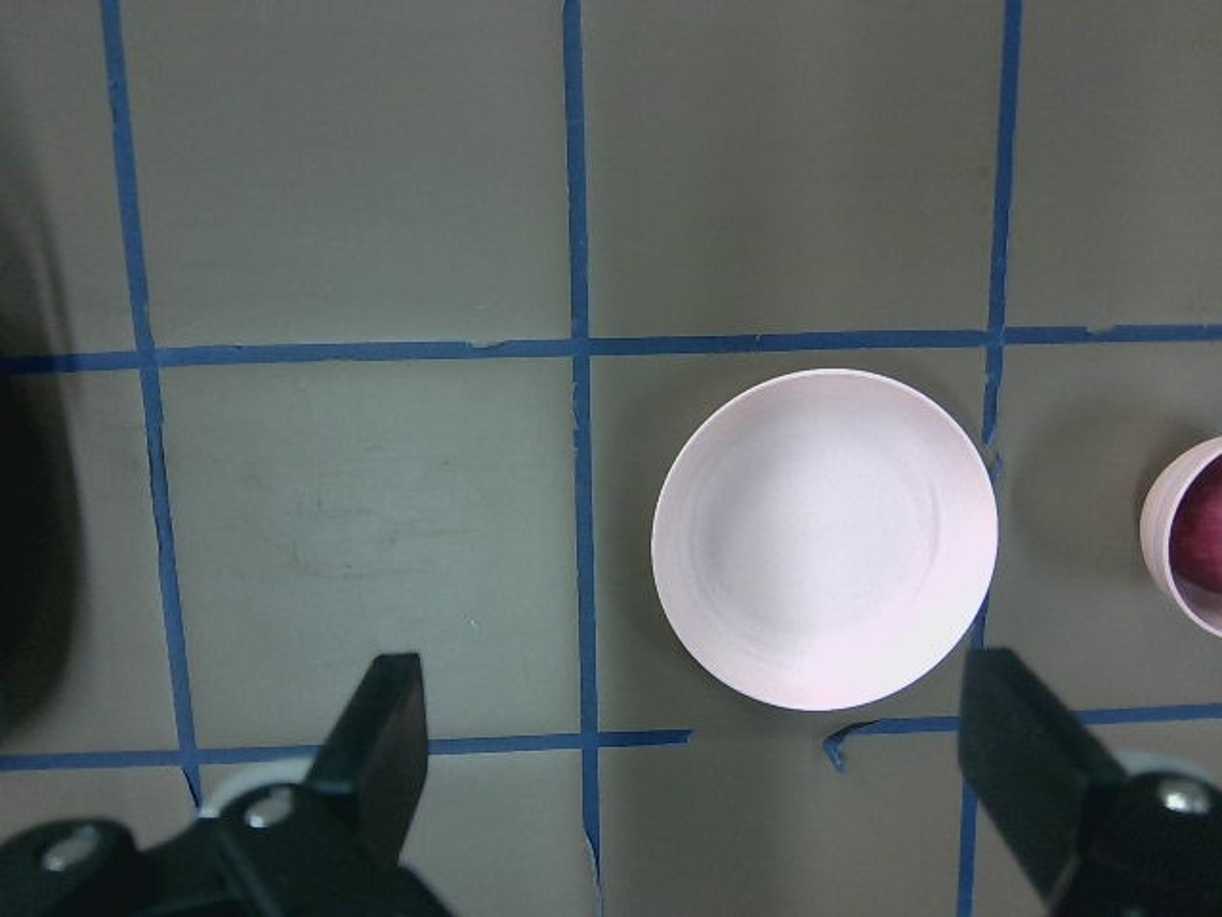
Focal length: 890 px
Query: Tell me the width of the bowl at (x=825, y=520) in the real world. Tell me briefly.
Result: 7.7 in
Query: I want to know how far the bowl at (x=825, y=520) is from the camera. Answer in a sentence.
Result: I'd estimate 20.5 in.
